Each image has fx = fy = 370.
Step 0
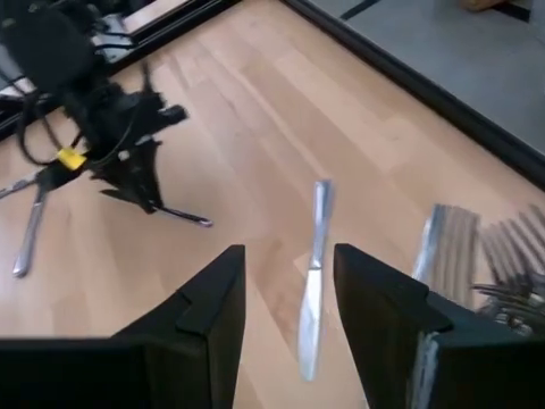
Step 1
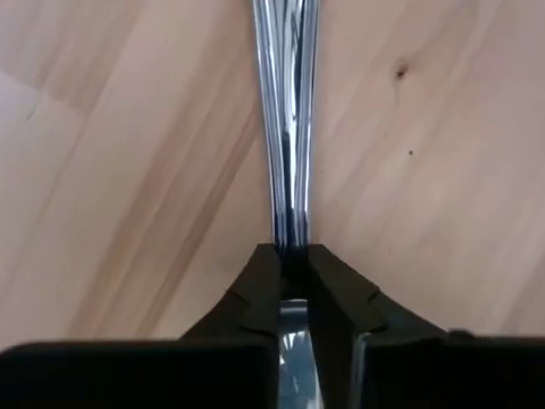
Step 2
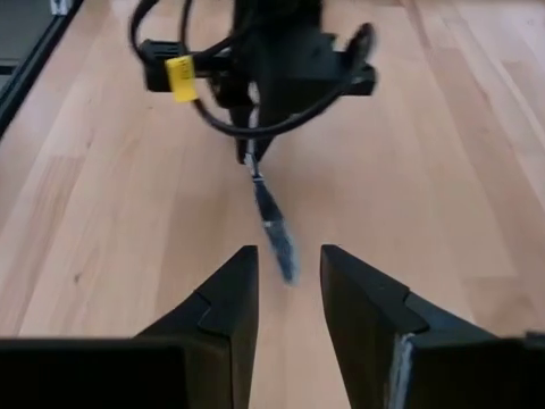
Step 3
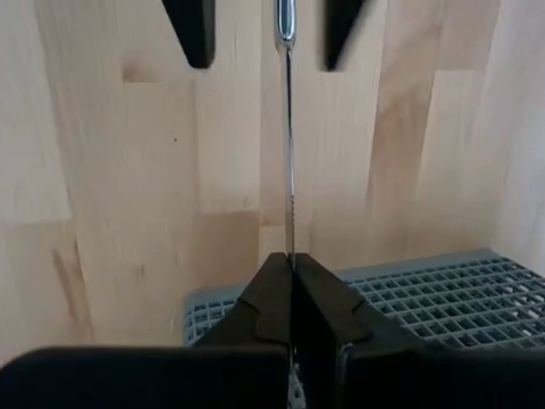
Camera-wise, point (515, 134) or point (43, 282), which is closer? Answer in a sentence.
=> Checking point (515, 134) against point (43, 282), the one with less depth is point (43, 282).
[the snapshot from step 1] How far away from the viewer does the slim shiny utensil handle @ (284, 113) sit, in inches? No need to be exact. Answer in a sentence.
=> The depth at the slim shiny utensil handle @ (284, 113) is 4 inches.
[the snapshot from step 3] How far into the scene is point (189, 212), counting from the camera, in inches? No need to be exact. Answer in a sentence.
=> The range from the camera to point (189, 212) is 11 inches.
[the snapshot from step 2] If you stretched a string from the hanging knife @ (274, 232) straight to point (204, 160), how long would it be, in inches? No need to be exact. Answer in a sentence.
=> The straight-line distance between the hanging knife @ (274, 232) and point (204, 160) is 4 inches.
